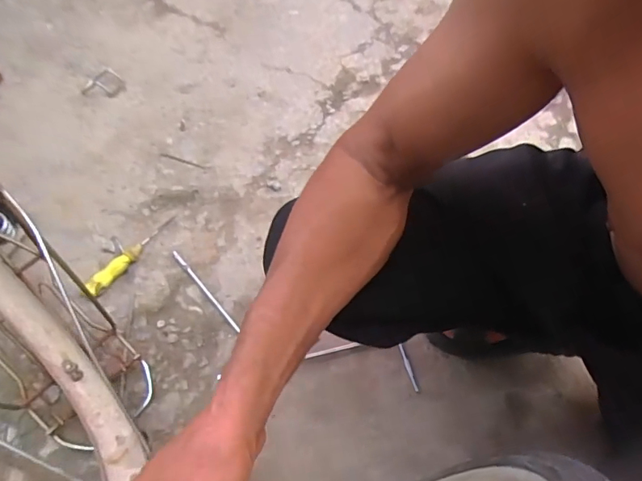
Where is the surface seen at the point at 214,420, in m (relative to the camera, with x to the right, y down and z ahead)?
(-0.074, 0.126, 0.321)

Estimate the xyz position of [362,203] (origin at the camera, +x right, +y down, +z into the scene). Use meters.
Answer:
(0.034, -0.030, 0.366)

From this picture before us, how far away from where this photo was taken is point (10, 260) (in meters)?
0.74

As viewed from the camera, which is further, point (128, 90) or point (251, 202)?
point (128, 90)

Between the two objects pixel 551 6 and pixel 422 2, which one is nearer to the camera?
pixel 551 6

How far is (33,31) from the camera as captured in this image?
1220 millimetres

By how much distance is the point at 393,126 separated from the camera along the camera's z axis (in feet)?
1.09

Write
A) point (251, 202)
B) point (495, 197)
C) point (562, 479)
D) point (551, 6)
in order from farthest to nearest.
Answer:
point (251, 202)
point (495, 197)
point (562, 479)
point (551, 6)

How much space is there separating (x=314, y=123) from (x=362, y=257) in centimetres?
71.5

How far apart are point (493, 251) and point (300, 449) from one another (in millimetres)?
398

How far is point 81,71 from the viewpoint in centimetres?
115.8

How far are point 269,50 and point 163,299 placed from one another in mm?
732

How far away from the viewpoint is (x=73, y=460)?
0.65m

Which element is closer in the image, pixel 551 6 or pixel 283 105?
pixel 551 6

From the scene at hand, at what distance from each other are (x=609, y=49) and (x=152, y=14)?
4.449 feet

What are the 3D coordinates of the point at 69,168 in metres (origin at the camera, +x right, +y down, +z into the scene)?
(-0.522, -0.151, 0.971)

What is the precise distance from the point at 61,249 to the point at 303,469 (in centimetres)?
57.5

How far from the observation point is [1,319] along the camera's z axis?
2.315 feet

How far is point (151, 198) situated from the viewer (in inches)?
36.20

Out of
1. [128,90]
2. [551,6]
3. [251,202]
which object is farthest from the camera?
[128,90]

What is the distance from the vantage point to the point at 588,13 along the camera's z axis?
0.21 m

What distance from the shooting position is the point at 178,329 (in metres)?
0.77

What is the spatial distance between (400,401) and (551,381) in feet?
0.75
